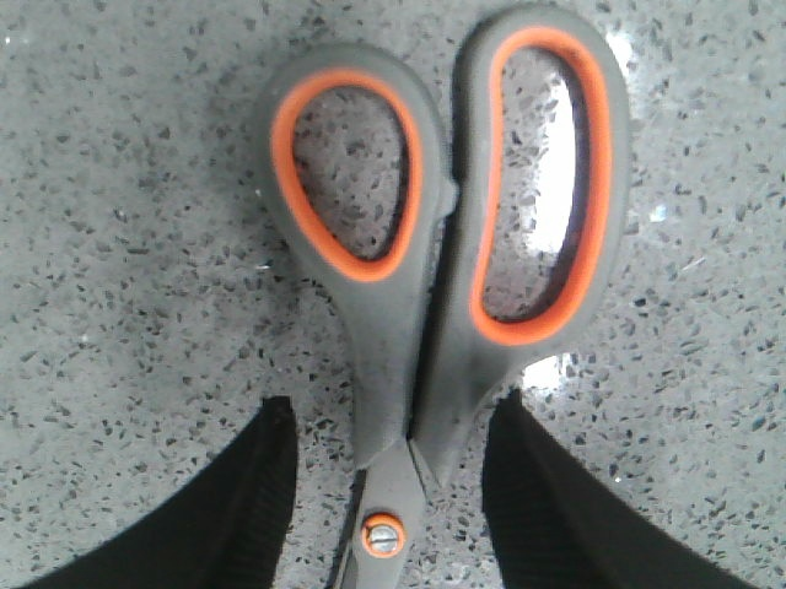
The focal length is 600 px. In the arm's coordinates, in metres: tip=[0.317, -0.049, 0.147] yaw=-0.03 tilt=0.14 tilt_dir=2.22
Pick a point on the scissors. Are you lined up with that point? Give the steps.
Scissors: at (430, 361)
Where the gripper would land: (398, 397)
Offset right in the picture ~ 0.007 m
Offset up in the picture ~ 0.008 m
Picture right, in the arm's axes = (cos(yaw), sin(yaw)) = (cos(-0.03), sin(-0.03)) = (1.000, -0.030)
Picture up, in the arm's axes = (-sin(yaw), cos(yaw)) = (0.030, 1.000)
Move = offset right * picture right + offset up * picture up = 0.007 * (1.000, -0.030) + 0.008 * (0.030, 1.000) = (0.007, 0.008) m
Goal = tip + move = (0.317, -0.049) + (0.007, 0.008) = (0.324, -0.041) m
Distance to move = sqrt(0.007**2 + 0.008**2) = 0.011 m
Lined up (within 0.02 m)? 0.011 < 0.02, so yes
